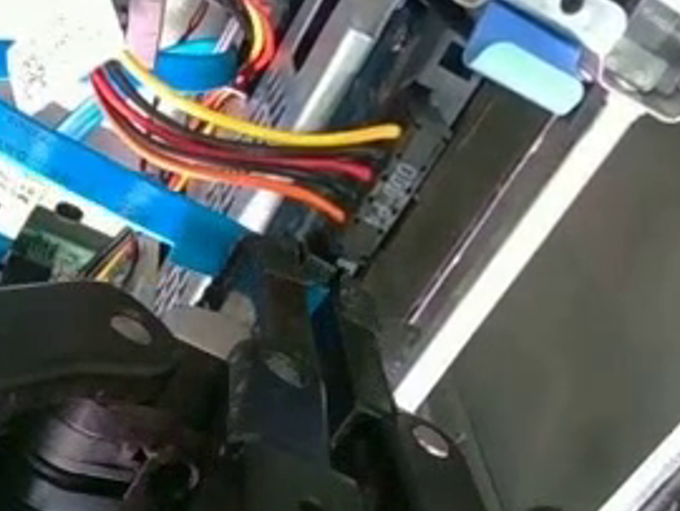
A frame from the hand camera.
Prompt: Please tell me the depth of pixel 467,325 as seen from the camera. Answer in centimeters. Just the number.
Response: 17.3

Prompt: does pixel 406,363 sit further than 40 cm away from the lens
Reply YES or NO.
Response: NO.

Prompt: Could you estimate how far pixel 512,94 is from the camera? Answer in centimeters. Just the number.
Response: 15.7

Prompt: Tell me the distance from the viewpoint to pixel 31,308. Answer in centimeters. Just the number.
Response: 10.0

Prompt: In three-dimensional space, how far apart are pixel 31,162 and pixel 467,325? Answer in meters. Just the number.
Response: 0.078

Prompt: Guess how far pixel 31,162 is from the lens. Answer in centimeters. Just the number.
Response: 16.5

